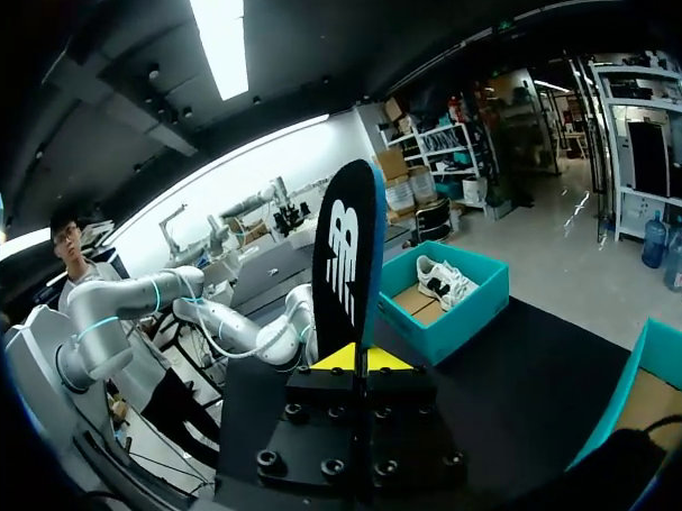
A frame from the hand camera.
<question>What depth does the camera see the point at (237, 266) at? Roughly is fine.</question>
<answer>Approximately 399cm</answer>
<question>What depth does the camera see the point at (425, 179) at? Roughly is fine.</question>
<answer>Approximately 279cm</answer>
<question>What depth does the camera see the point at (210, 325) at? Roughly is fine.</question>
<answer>Approximately 60cm</answer>
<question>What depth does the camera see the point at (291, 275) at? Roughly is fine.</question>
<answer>Approximately 155cm</answer>
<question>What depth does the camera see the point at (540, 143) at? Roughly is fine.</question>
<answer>Approximately 313cm</answer>
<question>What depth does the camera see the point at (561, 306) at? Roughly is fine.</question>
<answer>Approximately 111cm</answer>
